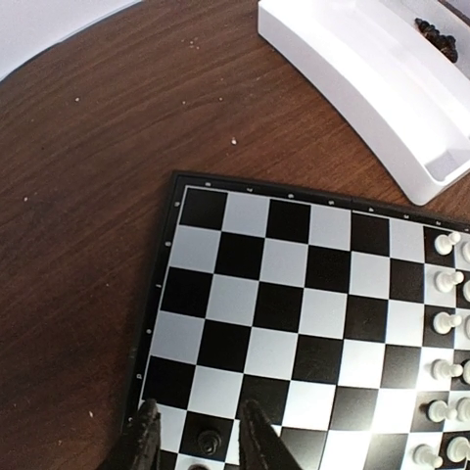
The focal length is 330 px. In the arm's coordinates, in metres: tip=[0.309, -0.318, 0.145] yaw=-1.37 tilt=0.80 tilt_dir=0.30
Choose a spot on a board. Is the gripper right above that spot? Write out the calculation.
Board: pixel (296, 301)
Going straight down, the gripper lands at: (218, 390)
Offset right in the image ≈ 0.054 m
Offset up in the image ≈ 0.057 m
Image right, in the arm's axes = (cos(yaw), sin(yaw)) = (cos(-1.37), sin(-1.37)) = (0.199, -0.980)
Image up, in the arm's axes = (-sin(yaw), cos(yaw)) = (0.980, 0.199)
Move = offset right × image right + offset up × image up = 0.054 × (0.199, -0.980) + 0.057 × (0.980, 0.199) = (0.067, -0.042) m
Goal = tip + move = (0.309, -0.318) + (0.067, -0.042) = (0.376, -0.360) m
Length of the move = √(0.067² + (-0.042)²) = 0.079 m
Lined up (within 0.02 m)? 0.079 ≥ 0.02, so no
